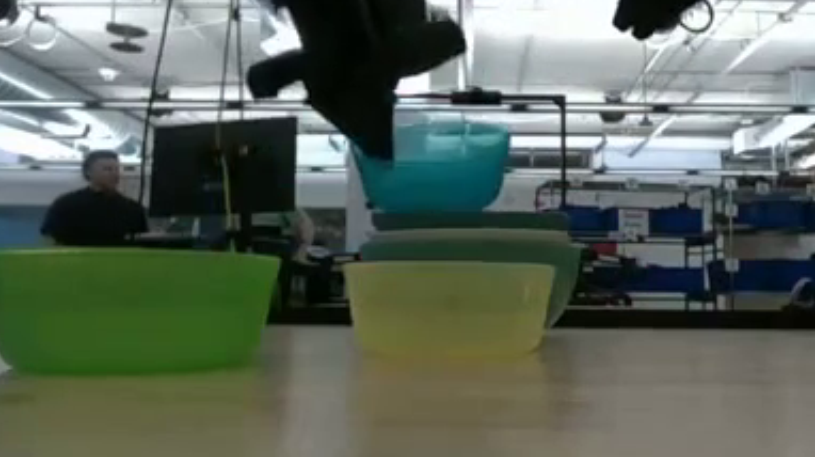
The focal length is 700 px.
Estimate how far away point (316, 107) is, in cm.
52.3
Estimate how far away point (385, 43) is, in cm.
45.6
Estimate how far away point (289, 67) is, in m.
0.544
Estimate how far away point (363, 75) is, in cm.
49.8
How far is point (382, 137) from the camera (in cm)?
53.4
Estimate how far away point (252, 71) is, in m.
0.546
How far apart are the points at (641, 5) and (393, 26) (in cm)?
17.9
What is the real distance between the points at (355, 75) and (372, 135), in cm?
4.5
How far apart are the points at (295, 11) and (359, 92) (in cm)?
7.1
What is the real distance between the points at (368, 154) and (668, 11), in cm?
24.8
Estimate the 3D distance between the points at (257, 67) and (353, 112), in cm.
9.9
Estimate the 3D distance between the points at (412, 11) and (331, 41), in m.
0.082
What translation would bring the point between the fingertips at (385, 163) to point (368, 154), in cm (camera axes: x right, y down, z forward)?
-1.2, -0.6, -0.8
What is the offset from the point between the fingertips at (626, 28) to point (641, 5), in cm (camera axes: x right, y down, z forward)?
0.3, -0.7, -3.2
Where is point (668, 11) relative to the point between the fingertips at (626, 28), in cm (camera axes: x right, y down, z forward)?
3.1, -1.2, 0.1
